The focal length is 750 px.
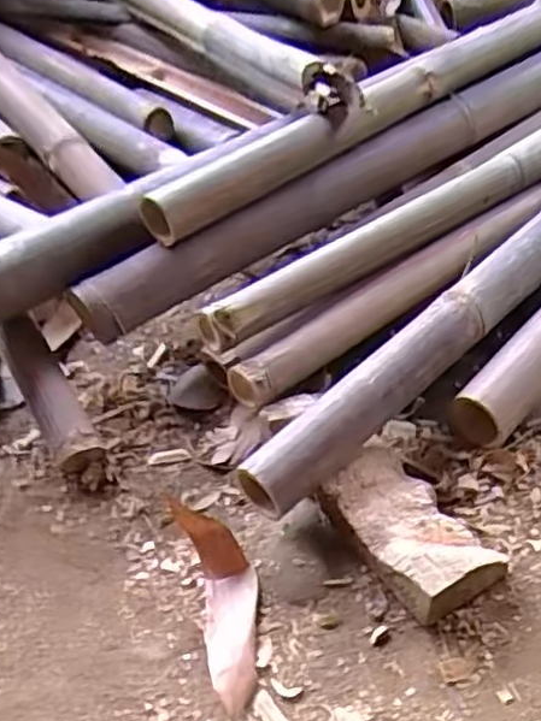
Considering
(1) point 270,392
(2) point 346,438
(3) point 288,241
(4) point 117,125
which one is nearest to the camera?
(2) point 346,438

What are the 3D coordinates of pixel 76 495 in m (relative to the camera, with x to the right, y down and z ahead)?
(-0.202, 0.149, 0.826)

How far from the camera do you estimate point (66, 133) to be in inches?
45.59

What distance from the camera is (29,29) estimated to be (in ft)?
4.666

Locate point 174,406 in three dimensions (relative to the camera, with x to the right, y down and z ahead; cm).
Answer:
(-10.7, 5.9, 90.2)

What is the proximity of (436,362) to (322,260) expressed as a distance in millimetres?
189

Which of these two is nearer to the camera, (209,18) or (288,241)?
(288,241)

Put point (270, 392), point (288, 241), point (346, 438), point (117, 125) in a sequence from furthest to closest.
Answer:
1. point (117, 125)
2. point (288, 241)
3. point (270, 392)
4. point (346, 438)

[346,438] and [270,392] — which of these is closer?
[346,438]

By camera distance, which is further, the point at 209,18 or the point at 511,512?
the point at 209,18

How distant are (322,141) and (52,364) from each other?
43.0 centimetres

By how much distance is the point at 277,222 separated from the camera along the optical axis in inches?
39.01

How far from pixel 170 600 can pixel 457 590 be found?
285 millimetres

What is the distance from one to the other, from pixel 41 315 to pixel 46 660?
447 millimetres

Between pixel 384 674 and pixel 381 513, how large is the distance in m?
0.156

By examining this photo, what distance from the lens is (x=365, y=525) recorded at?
0.698m

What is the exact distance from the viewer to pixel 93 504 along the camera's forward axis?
0.818m

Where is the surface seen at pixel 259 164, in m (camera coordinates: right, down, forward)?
(-0.005, -0.222, 0.950)

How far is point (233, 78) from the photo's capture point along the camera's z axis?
1.253 metres

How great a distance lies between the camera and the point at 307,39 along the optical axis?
1296mm

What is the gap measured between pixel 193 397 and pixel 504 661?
0.471 metres

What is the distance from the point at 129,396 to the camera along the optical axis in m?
0.922

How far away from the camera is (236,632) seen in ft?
2.199
